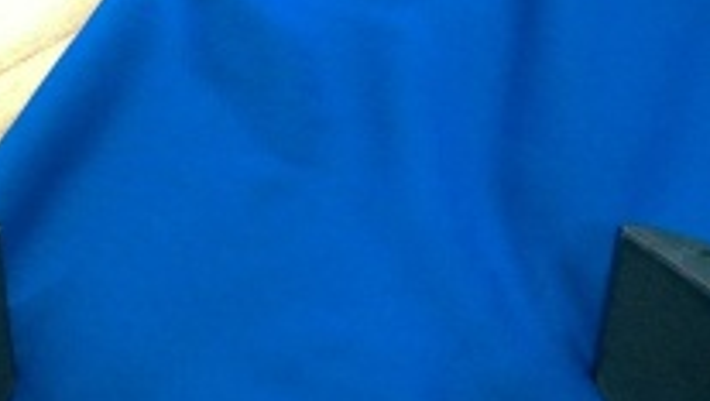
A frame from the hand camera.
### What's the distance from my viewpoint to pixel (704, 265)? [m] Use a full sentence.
Pixel (704, 265) lies at roughly 0.082 meters from the camera.

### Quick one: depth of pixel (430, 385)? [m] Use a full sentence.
Pixel (430, 385) appears at a camera distance of 0.104 meters.

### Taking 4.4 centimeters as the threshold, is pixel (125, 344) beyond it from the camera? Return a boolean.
true

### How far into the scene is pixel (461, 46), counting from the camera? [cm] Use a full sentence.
Along the camera's viewing axis, pixel (461, 46) is 11.7 centimeters out.

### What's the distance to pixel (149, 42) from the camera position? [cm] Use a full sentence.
In this image, the depth of pixel (149, 42) is roughly 11.5 centimeters.

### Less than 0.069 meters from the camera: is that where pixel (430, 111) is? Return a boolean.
false

